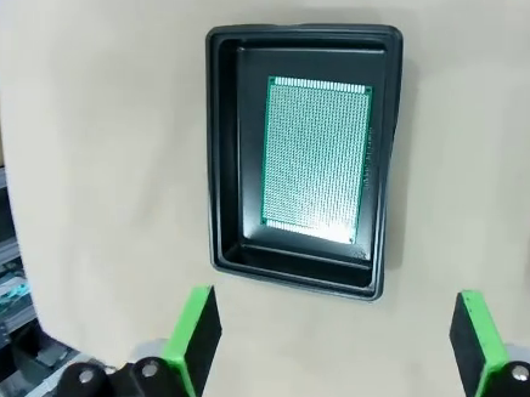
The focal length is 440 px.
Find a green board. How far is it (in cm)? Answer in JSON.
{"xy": [317, 120], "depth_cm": 31.6}
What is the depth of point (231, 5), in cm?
31.5
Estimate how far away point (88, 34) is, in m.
0.364
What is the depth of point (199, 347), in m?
0.114
